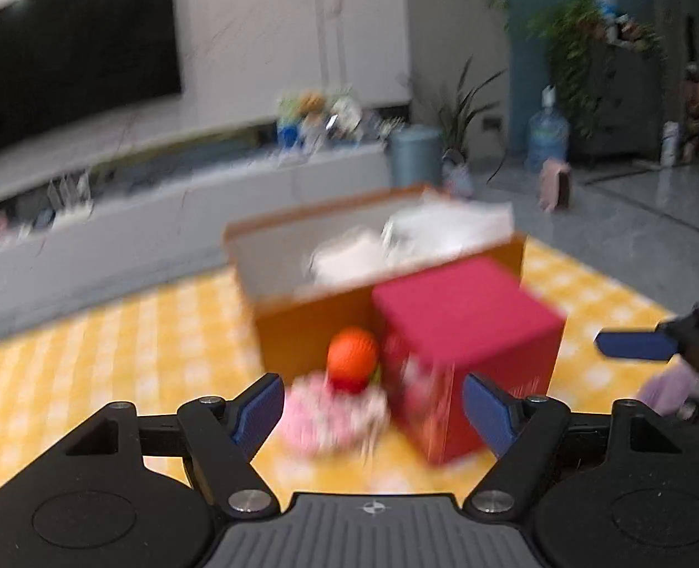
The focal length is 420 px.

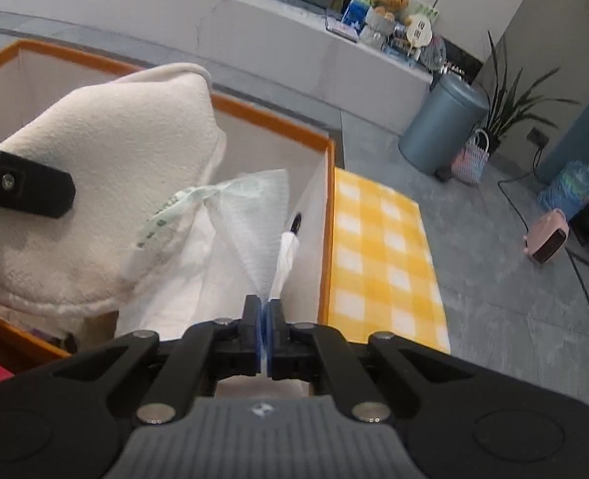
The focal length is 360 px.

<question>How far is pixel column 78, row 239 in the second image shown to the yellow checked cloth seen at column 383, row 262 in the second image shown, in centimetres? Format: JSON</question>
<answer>{"result_cm": 31.3}</answer>
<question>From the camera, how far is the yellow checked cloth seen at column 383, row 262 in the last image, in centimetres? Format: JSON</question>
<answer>{"result_cm": 39.2}</answer>
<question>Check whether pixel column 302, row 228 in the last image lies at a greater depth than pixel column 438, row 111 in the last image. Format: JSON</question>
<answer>{"result": false}</answer>
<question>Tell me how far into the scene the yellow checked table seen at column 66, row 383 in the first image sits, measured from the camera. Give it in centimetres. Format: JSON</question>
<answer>{"result_cm": 44.0}</answer>
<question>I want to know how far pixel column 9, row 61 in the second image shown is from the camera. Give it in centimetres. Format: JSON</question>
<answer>{"result_cm": 21.4}</answer>
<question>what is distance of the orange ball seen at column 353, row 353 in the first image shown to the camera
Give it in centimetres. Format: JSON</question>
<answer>{"result_cm": 34.2}</answer>
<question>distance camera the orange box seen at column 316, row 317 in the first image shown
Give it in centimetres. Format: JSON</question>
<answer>{"result_cm": 36.1}</answer>
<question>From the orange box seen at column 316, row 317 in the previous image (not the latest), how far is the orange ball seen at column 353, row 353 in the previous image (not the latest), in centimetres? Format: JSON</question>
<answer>{"result_cm": 4.7}</answer>
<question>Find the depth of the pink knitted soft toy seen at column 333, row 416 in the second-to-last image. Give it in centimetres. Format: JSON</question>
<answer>{"result_cm": 34.5}</answer>
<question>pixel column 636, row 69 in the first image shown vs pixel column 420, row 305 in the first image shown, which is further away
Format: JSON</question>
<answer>{"result": "pixel column 636, row 69 in the first image shown"}</answer>
